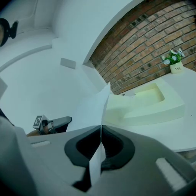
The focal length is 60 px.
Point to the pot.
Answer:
(176, 68)

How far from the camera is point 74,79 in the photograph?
0.72 meters

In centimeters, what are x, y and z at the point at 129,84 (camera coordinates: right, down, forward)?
(36.8, -16.6, 62.0)

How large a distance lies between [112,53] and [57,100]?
79.1cm

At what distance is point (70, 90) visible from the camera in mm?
662

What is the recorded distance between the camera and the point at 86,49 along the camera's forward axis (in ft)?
1.82

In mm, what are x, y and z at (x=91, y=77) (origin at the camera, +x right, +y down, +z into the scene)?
(-93, -277, 760)

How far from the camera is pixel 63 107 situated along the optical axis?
56.5 cm

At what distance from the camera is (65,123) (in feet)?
0.70

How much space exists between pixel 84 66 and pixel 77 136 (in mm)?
864

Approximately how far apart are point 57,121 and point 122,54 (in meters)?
0.74

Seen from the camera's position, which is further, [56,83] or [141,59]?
[56,83]

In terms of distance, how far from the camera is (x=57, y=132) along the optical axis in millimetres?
213

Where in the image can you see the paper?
[91, 111]

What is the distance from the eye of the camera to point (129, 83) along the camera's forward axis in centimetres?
61.7

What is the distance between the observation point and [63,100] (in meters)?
0.59

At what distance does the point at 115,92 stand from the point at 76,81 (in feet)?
1.87

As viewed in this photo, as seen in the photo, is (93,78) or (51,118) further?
(93,78)

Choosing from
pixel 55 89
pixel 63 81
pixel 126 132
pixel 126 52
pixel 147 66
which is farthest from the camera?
pixel 63 81
